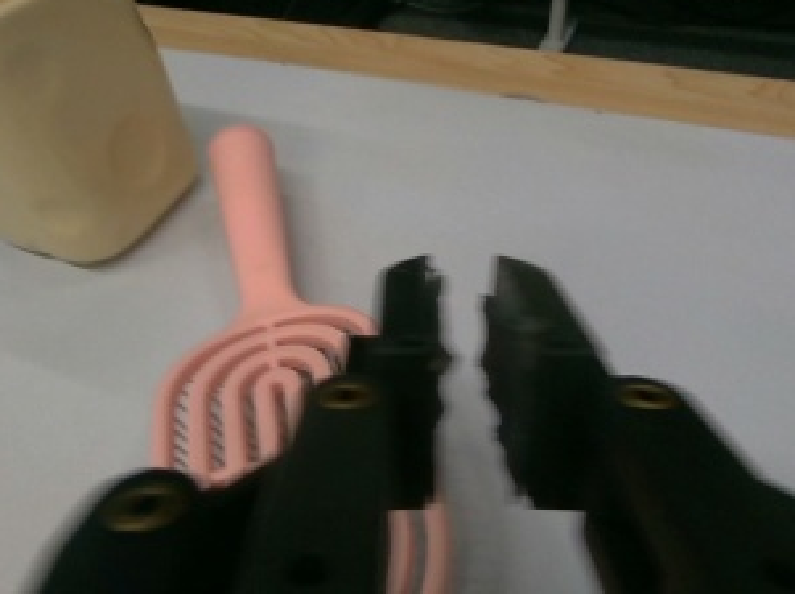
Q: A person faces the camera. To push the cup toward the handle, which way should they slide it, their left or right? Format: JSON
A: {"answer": "left"}
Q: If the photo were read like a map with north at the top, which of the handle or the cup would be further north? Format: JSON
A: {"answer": "the cup"}
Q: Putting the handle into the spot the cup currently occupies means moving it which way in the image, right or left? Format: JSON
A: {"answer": "left"}
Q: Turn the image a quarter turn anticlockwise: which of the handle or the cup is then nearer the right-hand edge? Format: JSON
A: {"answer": "the handle"}
